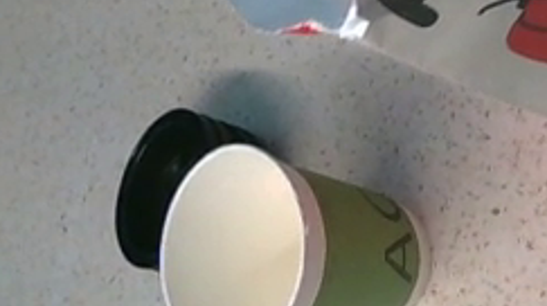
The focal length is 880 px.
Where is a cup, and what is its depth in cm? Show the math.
Position in the image: (278, 250)
Edges: (164, 234), (428, 263)
Apparent size = √((428 − 164)² + (263 − 234)²) = 266 px
Real size ≈ 12.6 cm
Distance = focal length × real size / apparent size = 880 × 12.6 / 266 = 41.7 cm
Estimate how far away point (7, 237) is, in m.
0.671
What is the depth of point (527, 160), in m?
0.419
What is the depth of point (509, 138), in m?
0.428
